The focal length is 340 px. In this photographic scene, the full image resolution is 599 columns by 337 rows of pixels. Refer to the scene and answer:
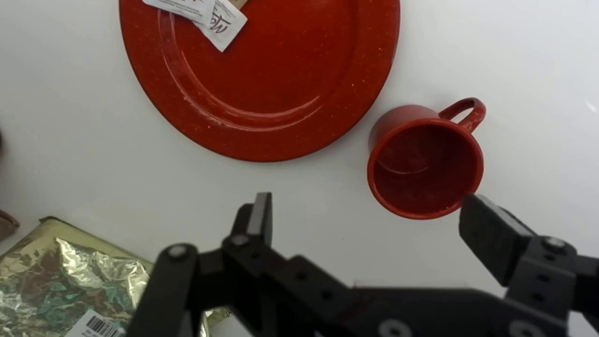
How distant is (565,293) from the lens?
0.285 ft

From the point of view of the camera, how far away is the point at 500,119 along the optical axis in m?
0.346

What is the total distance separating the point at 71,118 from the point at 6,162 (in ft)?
0.403

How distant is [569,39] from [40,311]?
599 millimetres

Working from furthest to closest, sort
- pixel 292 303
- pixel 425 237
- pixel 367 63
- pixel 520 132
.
1. pixel 425 237
2. pixel 520 132
3. pixel 367 63
4. pixel 292 303

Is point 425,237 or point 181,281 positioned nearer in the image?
point 181,281

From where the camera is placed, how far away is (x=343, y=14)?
0.319m

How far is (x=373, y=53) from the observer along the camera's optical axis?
32.0cm

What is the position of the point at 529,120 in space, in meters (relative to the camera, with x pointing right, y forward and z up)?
(0.228, 0.343, 0.048)

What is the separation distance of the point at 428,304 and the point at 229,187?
0.345 metres

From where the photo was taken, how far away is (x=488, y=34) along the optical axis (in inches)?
12.43

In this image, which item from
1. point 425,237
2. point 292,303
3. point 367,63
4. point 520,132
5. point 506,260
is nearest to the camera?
point 292,303

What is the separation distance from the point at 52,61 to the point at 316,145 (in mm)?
300

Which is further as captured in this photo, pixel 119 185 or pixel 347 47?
pixel 119 185

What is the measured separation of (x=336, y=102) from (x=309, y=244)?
18.7cm

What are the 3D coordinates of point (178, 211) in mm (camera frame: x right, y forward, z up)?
(-155, 437, -55)

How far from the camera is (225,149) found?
37.8 cm

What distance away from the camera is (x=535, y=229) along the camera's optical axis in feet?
1.272

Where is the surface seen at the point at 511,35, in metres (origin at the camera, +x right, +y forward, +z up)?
(0.193, 0.315, 0.122)

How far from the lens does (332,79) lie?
1.128 ft

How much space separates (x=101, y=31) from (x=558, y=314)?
1.372 feet

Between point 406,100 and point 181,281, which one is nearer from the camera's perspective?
point 181,281

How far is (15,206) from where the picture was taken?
0.462 metres
